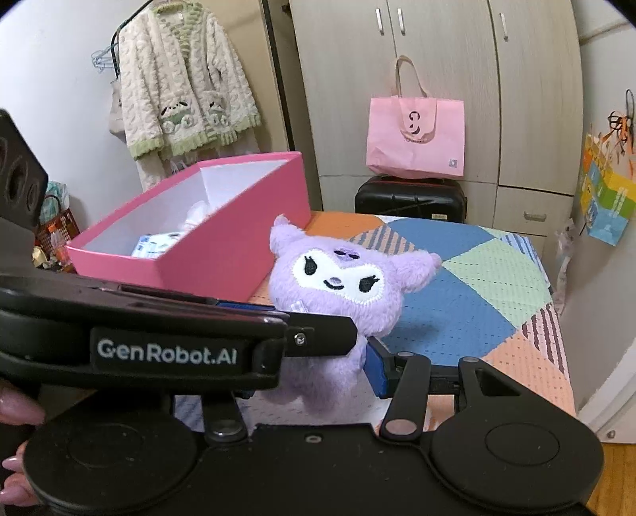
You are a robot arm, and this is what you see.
What's nearer the camera in this picture, the pink box located at (223, 254) or the spot at (112, 154)?
a. the spot at (112, 154)
b. the pink box located at (223, 254)
-> b
The spot at (140, 228) — depth?
a. 38.0 centimetres
b. 62.5 centimetres
c. 23.1 centimetres
-> a
For the log: distance between the pink box located at (223, 254) and the spot at (112, 154)?
a. 86.1 centimetres
b. 148.8 centimetres
c. 49.8 centimetres
-> b
Which is farther out, the spot at (425, 224) or the spot at (114, 57)?
a. the spot at (114, 57)
b. the spot at (425, 224)
-> a
What's the difference between how far the spot at (481, 67) is and how far the spot at (329, 371) is from the camera?
a. 85.6 centimetres
b. 54.3 centimetres
c. 34.4 centimetres
d. 135.0 centimetres
-> b
